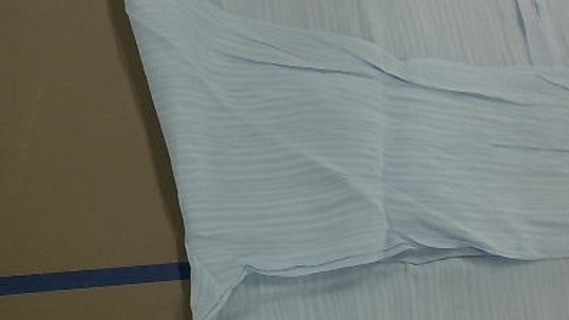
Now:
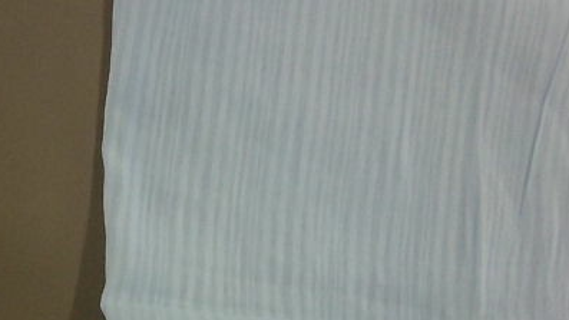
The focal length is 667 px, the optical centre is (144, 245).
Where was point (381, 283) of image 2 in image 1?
out of view
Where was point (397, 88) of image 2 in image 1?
out of view
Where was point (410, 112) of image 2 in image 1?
out of view
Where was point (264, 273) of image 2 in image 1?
out of view
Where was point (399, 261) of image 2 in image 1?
out of view
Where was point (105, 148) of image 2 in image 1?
out of view
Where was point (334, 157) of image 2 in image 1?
out of view
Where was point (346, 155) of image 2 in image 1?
out of view
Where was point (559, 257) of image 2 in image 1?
out of view
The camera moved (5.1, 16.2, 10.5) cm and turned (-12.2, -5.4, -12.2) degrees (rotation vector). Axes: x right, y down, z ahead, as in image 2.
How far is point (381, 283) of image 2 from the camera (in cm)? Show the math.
Same point in image 1: out of view, so can't triangulate
Depth ≈ 25.1 cm
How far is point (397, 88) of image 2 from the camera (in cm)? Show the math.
Same point in image 1: out of view, so can't triangulate
Depth ≈ 25.6 cm
